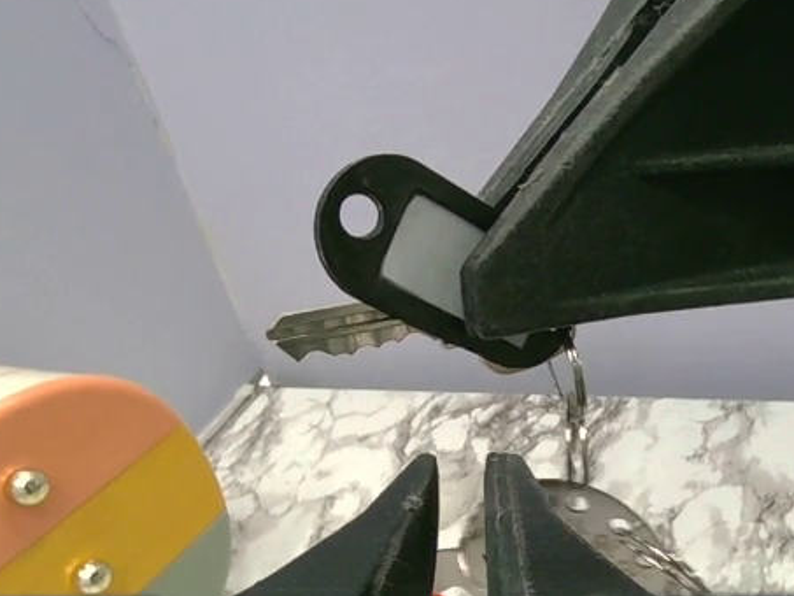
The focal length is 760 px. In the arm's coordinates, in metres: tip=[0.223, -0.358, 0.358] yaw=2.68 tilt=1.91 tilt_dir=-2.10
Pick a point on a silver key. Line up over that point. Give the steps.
Silver key: at (335, 325)
Where the gripper would land: (462, 470)
Offset right in the picture: about -0.012 m
Offset up in the picture: about -0.010 m, after correcting for the viewing angle (in raw pixels, the point is above the landing spot)
Picture right, in the arm's axes = (cos(yaw), sin(yaw)) = (cos(2.68), sin(2.68)) = (-0.895, 0.445)
Picture up, in the arm's axes = (-sin(yaw), cos(yaw)) = (-0.445, -0.895)
Move = offset right * picture right + offset up * picture up = -0.012 * (-0.895, 0.445) + (-0.010) * (-0.445, -0.895) = (0.015, 0.004) m
New position = tip + move = (0.223, -0.358) + (0.015, 0.004) = (0.238, -0.354) m
Distance to move = sqrt(0.015^2 + 0.004^2) = 0.016 m
Already lined up (within 0.02 m)? 0.016 < 0.02, so yes
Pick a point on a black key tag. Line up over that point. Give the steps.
Black key tag: at (407, 253)
Where the gripper would land: (462, 470)
Offset right in the picture: about 0.002 m
Offset up in the picture: about -0.006 m, after correcting for the viewing angle (in raw pixels, the point is above the landing spot)
Picture right, in the arm's axes = (cos(yaw), sin(yaw)) = (cos(2.68), sin(2.68)) = (-0.895, 0.445)
Picture up, in the arm's axes = (-sin(yaw), cos(yaw)) = (-0.445, -0.895)
Move = offset right * picture right + offset up * picture up = 0.002 * (-0.895, 0.445) + (-0.006) * (-0.445, -0.895) = (0.001, 0.006) m
New position = tip + move = (0.223, -0.358) + (0.001, 0.006) = (0.224, -0.352) m
Distance to move = sqrt(0.001^2 + 0.006^2) = 0.006 m
Already lined up (within 0.02 m)? 0.006 < 0.02, so yes
